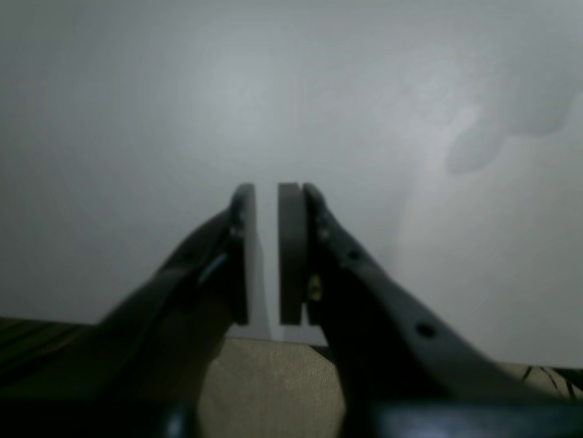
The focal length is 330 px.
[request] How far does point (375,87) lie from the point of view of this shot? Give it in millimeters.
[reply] Maybe 163 mm.
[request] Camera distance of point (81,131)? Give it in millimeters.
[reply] The camera is 178 mm from point (81,131).
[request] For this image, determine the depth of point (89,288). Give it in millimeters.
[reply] Looks like 179 mm.
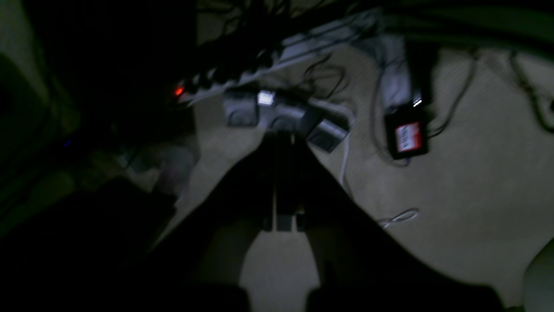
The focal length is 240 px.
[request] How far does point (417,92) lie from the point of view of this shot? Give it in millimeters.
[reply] Maybe 573 mm.
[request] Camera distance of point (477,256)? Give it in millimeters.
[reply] The camera is 902 mm from point (477,256).
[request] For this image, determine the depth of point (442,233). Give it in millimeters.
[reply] Looks like 867 mm.
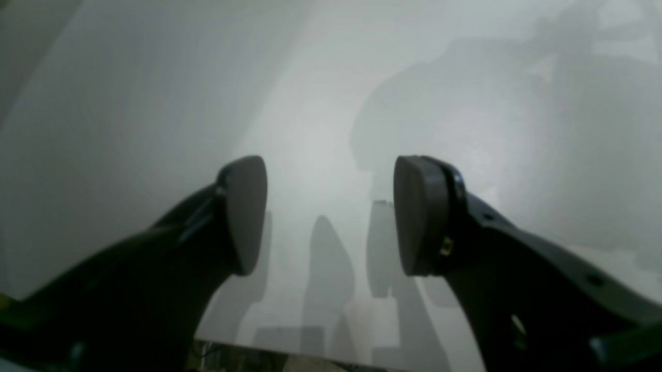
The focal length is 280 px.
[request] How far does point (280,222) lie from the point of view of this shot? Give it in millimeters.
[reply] Maybe 154 mm.
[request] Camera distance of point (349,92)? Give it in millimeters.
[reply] The camera is 161 mm from point (349,92).
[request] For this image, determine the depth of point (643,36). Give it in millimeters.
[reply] Looks like 127 mm.
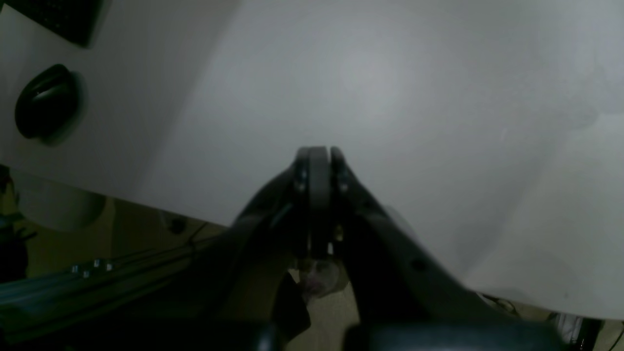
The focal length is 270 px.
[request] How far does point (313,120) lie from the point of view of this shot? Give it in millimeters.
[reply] Maybe 202 mm.
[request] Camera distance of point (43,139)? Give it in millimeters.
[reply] The camera is 331 mm from point (43,139).
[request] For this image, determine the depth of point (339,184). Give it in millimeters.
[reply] Looks like 95 mm.
